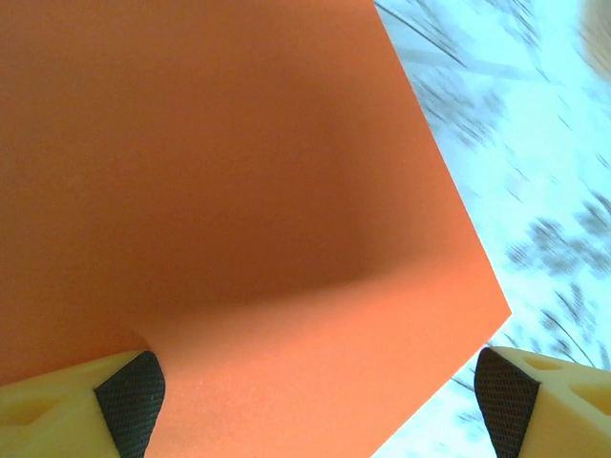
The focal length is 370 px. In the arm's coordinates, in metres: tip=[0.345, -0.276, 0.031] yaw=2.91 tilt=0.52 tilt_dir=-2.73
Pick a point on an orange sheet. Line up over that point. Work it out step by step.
Orange sheet: at (230, 199)
Spot straight below the gripper: (293, 342)
Gap right in the picture: about -0.016 m
Gap up in the picture: about 0.042 m
Picture right, in the arm's axes = (cos(yaw), sin(yaw)) = (cos(2.91), sin(2.91)) = (-0.973, 0.230)
Picture up, in the arm's axes = (-sin(yaw), cos(yaw)) = (-0.230, -0.973)
Move = gap right * picture right + gap up * picture up = -0.016 * (-0.973, 0.230) + 0.042 * (-0.230, -0.973) = (0.006, -0.045) m
New position = tip + move = (0.345, -0.276) + (0.006, -0.045) = (0.351, -0.321) m
Distance to move = sqrt(0.006^2 + (-0.045)^2) = 0.045 m
Lined up before the move (within 0.02 m)? 0.045 >= 0.02, so no
